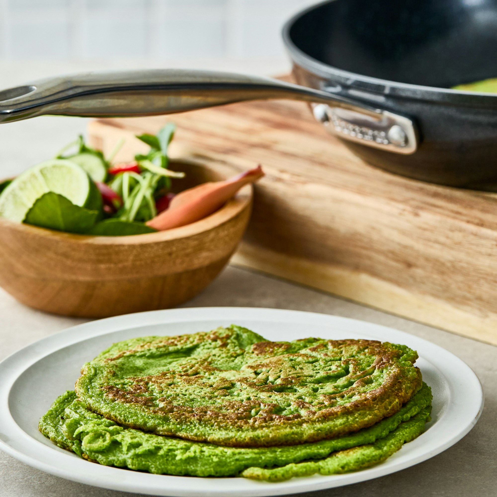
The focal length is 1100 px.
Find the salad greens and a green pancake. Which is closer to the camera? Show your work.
Salad greens: at (61, 214), depth ≈ 67.3 cm
Green pancake: at (224, 458), depth ≈ 50.3 cm
Depths: 50.3 < 67.3
Closer to the camera: green pancake
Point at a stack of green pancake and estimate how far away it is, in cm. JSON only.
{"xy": [242, 406], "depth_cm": 53.1}
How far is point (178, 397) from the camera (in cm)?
54.3
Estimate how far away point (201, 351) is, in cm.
60.3
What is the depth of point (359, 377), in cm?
55.7
